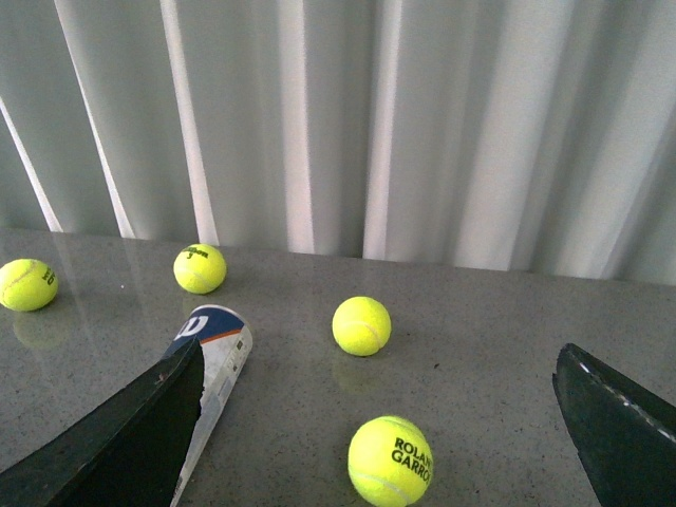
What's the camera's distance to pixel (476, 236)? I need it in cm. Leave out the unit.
65.6
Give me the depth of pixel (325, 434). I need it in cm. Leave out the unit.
39.8
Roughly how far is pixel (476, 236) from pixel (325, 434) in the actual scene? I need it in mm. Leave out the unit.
399
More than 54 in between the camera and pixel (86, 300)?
Nope.
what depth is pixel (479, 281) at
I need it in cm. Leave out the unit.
63.4
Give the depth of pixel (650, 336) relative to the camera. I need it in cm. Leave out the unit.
53.1
